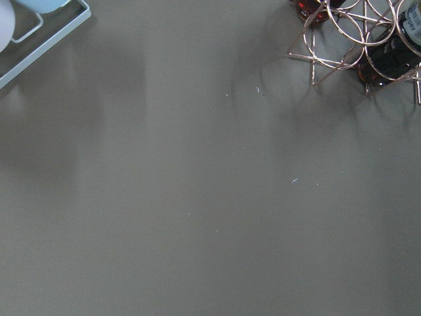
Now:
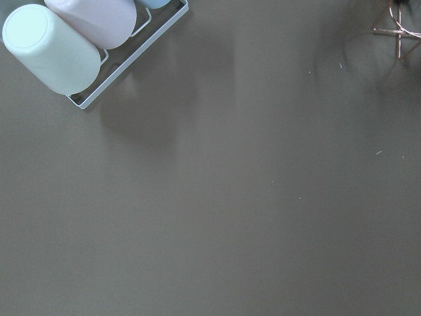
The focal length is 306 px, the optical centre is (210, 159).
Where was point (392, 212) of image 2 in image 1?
[307, 241]
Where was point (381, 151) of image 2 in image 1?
[296, 179]
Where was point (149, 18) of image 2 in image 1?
[40, 22]
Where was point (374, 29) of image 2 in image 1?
[290, 53]
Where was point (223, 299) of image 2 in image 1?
out of view
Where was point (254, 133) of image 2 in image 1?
[168, 161]
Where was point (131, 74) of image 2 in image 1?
[16, 87]
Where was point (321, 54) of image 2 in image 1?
[238, 76]
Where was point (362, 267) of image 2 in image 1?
[280, 301]
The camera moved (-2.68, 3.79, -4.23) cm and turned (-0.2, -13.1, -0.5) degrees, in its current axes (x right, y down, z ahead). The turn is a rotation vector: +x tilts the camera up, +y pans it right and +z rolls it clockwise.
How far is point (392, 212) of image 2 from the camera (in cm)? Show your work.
Match in image 1: (307, 241)
Lens distortion: small
Corrected for the turn = (307, 241) rotated by (0.2, 13.1, 0.5) degrees = (391, 250)
Parallax in y = 250 - 212 = 38 px
Pixels from centre = 250 - 159 = 91 px
Depth = (focal length * move down - pixels from centre * move ahead) / parallax = (306 * 3.79 - 91 * (-4.23)) / 38 = (1159.74 - (-384.93)) / 38 = 1544.67 / 38 = 40.6 cm
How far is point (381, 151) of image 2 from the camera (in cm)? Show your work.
Match in image 1: (296, 179)
Lens distortion: small
Corrected for the turn = (296, 179) rotated by (0.2, 13.1, 0.5) degrees = (378, 181)
Parallax in y = 181 - 151 = 30 px
Pixels from centre = 181 - 159 = 22 px
Depth = (focal length * move down - pixels from centre * move ahead) / parallax = (306 * 3.79 - 22 * (-4.23)) / 30 = (1159.74 - (-93.06)) / 30 = 1252.8 / 30 = 41.8 cm
